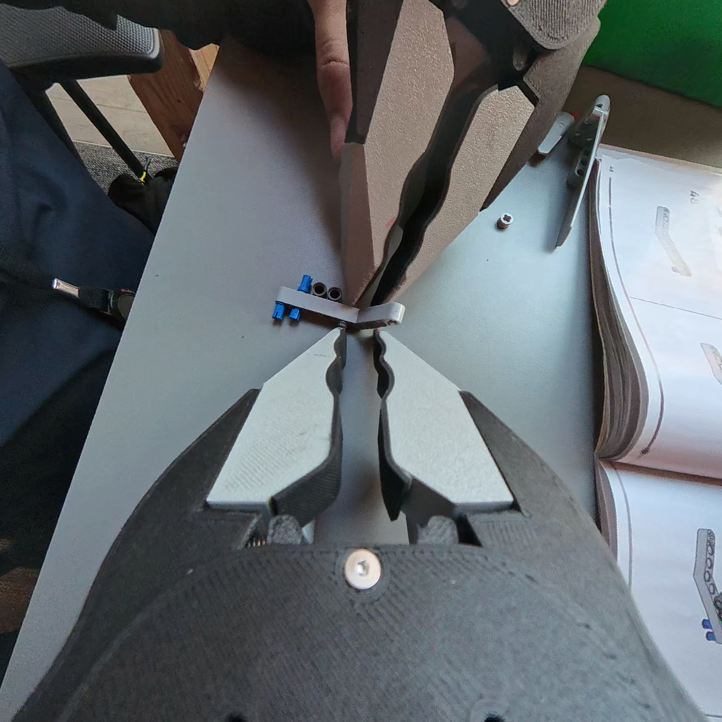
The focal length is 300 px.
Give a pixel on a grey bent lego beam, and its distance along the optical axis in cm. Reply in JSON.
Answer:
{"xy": [312, 305], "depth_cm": 15.0}

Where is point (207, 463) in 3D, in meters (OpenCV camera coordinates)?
(-0.036, 0.024, 0.072)

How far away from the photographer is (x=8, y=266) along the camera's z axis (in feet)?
0.54

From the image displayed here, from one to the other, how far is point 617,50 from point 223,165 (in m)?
0.26

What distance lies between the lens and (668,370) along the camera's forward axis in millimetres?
133

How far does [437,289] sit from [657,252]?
128 millimetres

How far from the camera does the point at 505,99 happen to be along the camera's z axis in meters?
0.11

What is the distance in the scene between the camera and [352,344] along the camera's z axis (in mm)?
154

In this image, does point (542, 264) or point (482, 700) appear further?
point (542, 264)

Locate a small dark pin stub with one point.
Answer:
(343, 323)

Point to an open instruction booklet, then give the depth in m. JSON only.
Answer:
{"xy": [664, 312], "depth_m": 0.152}

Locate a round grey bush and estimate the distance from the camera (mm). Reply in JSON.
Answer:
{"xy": [504, 220], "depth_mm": 171}

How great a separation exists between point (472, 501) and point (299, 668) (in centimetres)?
4.1

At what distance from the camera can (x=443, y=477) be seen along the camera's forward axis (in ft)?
0.23

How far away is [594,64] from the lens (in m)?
0.21

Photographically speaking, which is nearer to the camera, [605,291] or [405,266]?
[405,266]

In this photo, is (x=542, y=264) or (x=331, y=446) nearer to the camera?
(x=331, y=446)

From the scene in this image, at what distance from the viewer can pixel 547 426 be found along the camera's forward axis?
0.15 m

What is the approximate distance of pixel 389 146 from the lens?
0.11m

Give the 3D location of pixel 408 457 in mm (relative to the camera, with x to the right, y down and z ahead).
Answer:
(12, 24, 74)
